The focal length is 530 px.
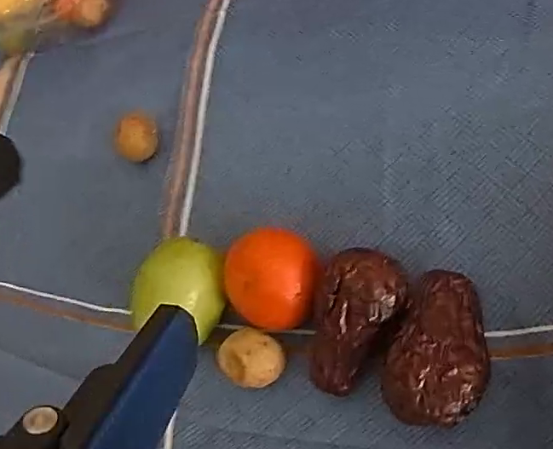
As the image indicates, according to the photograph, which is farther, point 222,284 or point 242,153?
point 242,153

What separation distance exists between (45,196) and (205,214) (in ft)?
0.424

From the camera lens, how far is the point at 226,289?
205 mm

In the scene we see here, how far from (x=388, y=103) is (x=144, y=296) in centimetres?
13.1

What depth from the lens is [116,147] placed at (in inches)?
11.46

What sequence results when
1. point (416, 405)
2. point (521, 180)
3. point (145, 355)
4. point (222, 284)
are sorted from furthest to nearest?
1. point (222, 284)
2. point (521, 180)
3. point (416, 405)
4. point (145, 355)

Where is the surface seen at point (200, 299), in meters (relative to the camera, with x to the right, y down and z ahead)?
(-0.031, 0.030, 0.206)

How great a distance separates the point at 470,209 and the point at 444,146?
2.9cm

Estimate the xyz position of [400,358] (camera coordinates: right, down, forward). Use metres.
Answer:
(0.038, 0.043, 0.161)

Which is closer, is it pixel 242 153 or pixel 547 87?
pixel 547 87

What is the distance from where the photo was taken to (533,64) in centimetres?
19.0

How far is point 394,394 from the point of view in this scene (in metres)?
0.159

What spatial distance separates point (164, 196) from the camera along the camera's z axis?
0.263 m

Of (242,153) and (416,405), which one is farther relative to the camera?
(242,153)

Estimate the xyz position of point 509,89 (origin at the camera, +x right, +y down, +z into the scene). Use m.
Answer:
(0.094, -0.055, 0.193)

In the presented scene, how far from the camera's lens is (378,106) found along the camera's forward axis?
0.718 ft

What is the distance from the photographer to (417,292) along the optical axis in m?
0.176

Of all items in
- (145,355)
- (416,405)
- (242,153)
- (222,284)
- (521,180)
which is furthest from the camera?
(242,153)

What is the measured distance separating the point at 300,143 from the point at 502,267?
104mm

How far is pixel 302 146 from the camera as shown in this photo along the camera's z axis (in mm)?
232

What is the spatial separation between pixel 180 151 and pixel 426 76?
0.424 ft

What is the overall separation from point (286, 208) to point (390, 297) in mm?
72

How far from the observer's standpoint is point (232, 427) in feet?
0.689
